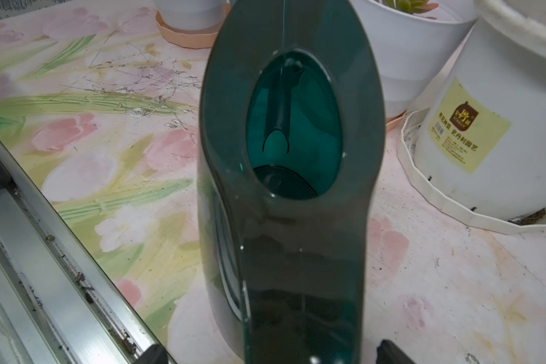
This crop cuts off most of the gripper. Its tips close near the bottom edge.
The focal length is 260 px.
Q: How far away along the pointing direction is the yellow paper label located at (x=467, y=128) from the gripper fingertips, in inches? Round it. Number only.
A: 6
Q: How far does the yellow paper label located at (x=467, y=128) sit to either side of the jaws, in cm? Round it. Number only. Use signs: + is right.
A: +16
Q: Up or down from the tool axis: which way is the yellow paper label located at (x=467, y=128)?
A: up
